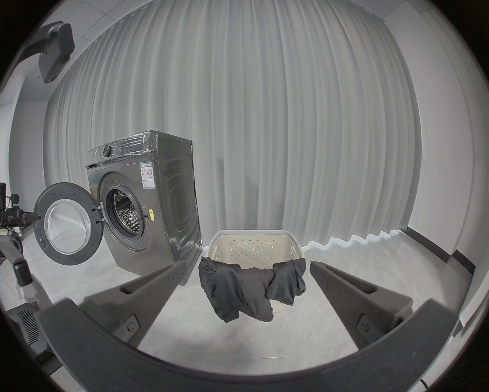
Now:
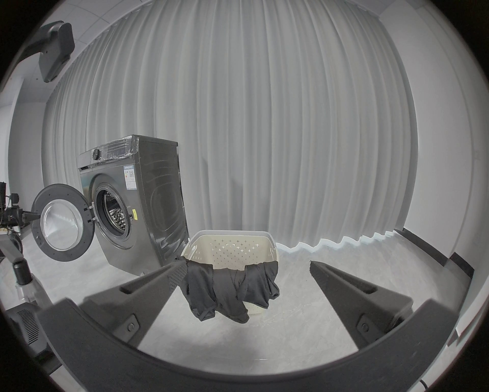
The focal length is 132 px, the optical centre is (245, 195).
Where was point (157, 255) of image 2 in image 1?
[174, 257]
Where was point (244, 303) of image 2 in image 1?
[271, 301]
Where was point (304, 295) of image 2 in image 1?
[320, 292]
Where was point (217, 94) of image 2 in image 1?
[233, 93]
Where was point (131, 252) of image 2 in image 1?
[144, 254]
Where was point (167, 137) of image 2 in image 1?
[181, 135]
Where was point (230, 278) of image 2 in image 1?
[259, 277]
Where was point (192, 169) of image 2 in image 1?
[206, 169]
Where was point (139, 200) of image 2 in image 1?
[157, 200]
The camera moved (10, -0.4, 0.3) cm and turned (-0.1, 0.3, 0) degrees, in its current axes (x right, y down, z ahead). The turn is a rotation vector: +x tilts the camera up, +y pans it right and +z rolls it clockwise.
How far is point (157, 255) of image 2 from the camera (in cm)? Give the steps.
Match in image 1: (174, 257)
Lens distortion: too large to triangulate
Depth ~ 59.7 cm
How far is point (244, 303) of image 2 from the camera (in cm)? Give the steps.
Match in image 1: (271, 301)
Lens distortion: too large to triangulate
Depth ~ 43.6 cm
